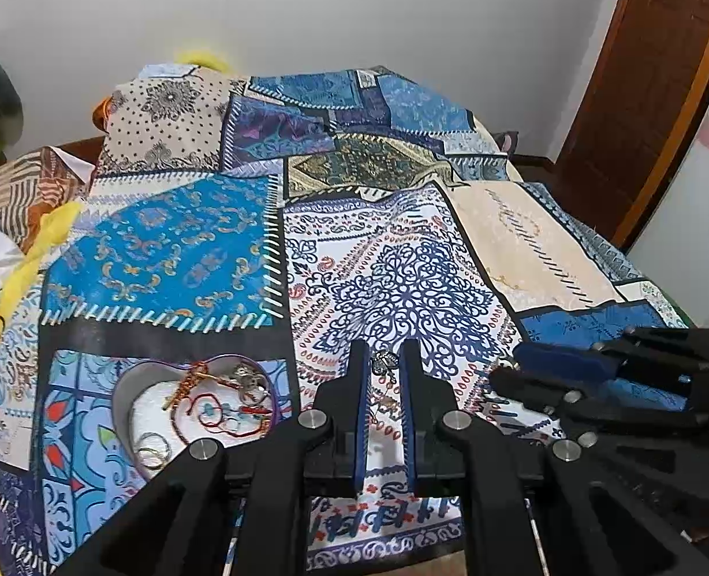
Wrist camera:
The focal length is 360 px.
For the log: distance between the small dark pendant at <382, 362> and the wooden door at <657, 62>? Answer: roughly 2.050 meters
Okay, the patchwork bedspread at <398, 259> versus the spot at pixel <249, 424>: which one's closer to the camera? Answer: the spot at pixel <249, 424>
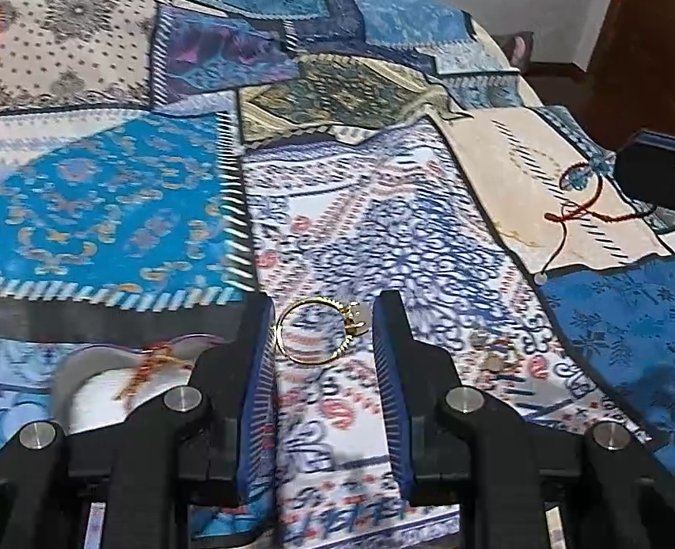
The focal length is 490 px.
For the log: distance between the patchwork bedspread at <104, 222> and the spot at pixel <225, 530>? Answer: roughly 0.221 meters
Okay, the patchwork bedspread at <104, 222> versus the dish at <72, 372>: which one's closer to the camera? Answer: the dish
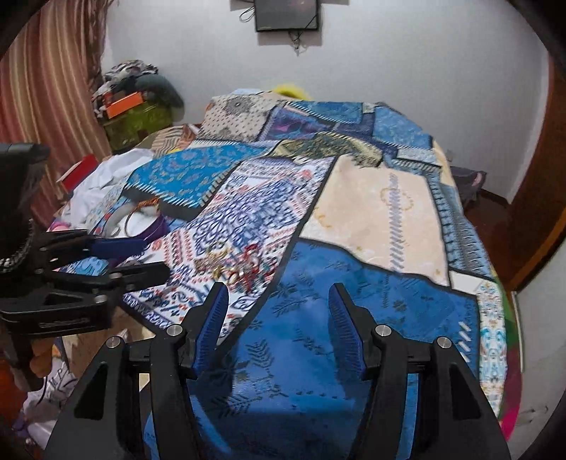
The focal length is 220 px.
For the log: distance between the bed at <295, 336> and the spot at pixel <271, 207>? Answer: roughly 0.141 meters
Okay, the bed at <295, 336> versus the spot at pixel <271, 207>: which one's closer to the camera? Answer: the bed at <295, 336>
